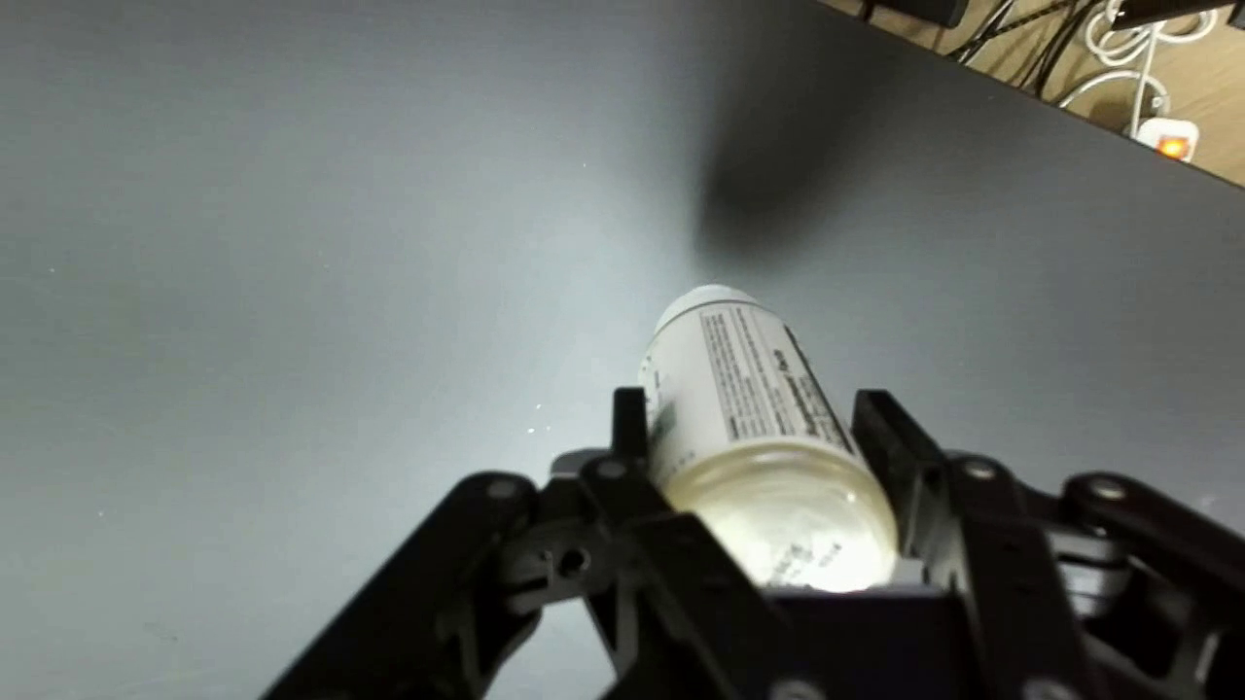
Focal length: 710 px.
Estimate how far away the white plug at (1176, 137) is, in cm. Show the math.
Real size ≈ 9.1 cm
Edge pixels: (1143, 121), (1195, 147)
Size in the image = √((1195 − 1143)² + (147 − 121)²) = 58 px
Distance from the camera = focal length × real size ÷ size in the image = 710 × 9.1 ÷ 58 = 111.4 cm
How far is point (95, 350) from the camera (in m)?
0.350
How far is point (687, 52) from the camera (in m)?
0.281
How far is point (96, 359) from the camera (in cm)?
35.1
